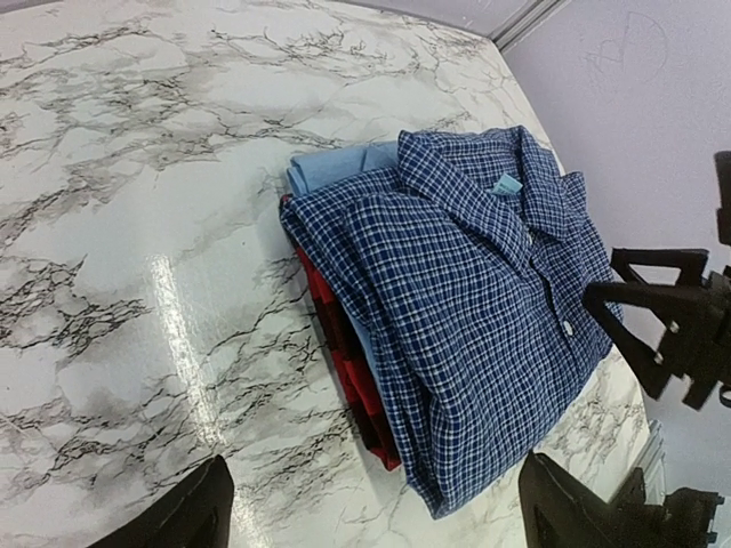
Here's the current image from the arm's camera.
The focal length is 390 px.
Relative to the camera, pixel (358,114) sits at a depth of 34.2 centimeters.
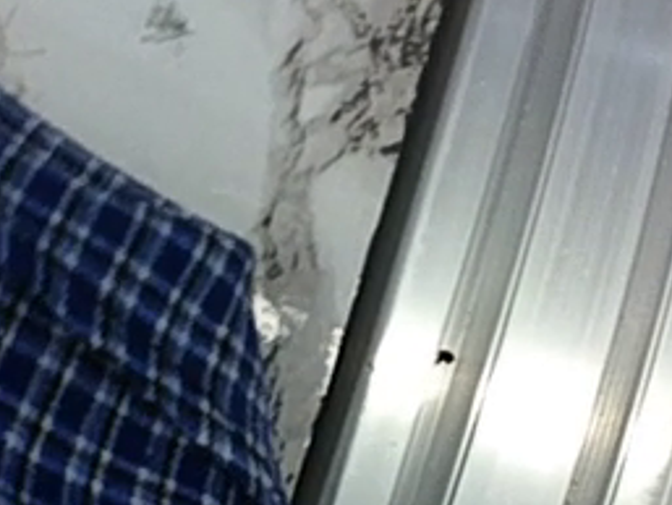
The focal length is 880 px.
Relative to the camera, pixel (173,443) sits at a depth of 10.2 centimeters.
